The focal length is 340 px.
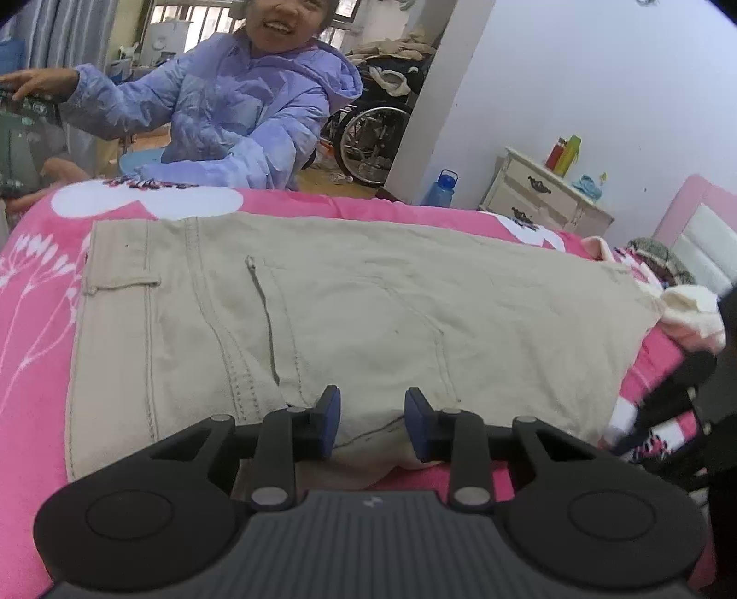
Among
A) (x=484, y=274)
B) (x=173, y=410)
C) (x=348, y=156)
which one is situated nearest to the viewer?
(x=173, y=410)

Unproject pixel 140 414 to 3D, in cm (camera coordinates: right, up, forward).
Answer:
(-9.2, -3.9, 11.1)

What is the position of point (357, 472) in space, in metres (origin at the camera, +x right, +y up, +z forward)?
(-0.005, -0.063, 0.127)

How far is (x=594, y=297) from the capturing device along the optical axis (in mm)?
388

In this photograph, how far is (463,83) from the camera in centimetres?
120.7

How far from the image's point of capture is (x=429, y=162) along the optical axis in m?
1.460

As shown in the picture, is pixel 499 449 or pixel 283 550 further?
pixel 499 449

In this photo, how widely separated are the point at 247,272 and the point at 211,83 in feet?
1.869

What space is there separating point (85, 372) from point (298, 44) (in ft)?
2.184

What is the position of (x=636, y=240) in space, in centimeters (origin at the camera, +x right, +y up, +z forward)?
(104.4, 29.7, 102.6)

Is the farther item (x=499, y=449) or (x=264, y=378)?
(x=264, y=378)

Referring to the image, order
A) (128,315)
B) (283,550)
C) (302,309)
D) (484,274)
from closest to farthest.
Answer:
1. (283,550)
2. (128,315)
3. (302,309)
4. (484,274)

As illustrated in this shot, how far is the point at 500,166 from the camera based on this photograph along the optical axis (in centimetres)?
156.8

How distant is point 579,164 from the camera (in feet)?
4.763

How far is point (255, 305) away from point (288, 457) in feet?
0.385

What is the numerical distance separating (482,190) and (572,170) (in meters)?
0.526

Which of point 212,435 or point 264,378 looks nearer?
point 212,435

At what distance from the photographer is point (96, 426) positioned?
3.93 inches

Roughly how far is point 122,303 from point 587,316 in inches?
16.51

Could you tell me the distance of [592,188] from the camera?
53.11 inches

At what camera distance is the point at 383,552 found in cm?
4.6

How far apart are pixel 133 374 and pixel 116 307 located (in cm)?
4.8

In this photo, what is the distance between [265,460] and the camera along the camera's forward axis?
72 millimetres
